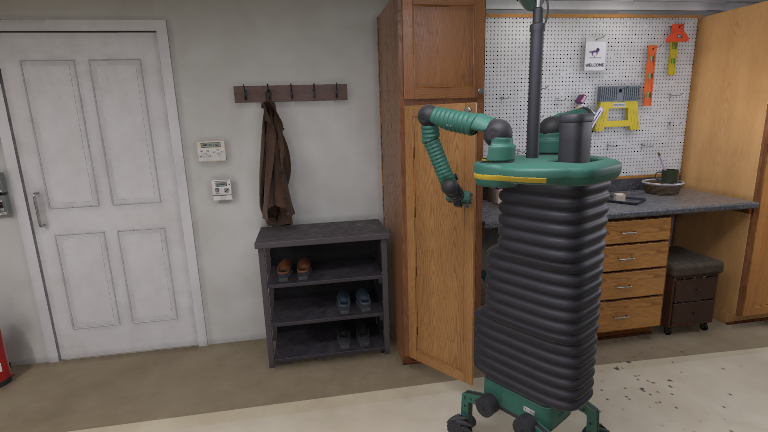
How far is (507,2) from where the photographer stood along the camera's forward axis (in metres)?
2.907

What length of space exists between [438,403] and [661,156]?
2.494 meters

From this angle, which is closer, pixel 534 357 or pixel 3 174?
pixel 534 357

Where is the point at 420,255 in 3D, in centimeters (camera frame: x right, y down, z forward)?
(20.1, 21.7, 244.3)

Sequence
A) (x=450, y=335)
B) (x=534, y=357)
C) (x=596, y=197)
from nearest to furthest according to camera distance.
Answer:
(x=596, y=197) < (x=534, y=357) < (x=450, y=335)

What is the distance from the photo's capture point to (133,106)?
2.679 meters

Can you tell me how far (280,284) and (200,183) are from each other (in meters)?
0.847

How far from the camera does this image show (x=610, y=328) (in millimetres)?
2850

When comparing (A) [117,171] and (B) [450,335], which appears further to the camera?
(A) [117,171]

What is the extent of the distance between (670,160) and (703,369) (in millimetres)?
1542

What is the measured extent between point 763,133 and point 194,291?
12.378 feet

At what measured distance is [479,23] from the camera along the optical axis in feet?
7.546

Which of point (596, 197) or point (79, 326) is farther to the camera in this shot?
point (79, 326)

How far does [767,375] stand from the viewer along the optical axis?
99.90 inches

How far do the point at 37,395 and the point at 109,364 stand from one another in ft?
1.267

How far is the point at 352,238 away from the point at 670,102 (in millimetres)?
2554

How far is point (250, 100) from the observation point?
2.766 meters

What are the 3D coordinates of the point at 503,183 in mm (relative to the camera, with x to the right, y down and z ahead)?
(440, -120, 1638)

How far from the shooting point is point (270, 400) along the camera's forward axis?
243.6 cm

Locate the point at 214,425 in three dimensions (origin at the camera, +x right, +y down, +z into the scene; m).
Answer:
(-0.864, 1.068, 2.268)

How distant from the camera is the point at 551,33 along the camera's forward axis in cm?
299.6

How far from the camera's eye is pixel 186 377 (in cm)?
268.1

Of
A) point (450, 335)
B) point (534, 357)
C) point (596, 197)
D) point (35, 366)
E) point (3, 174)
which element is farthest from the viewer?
point (35, 366)
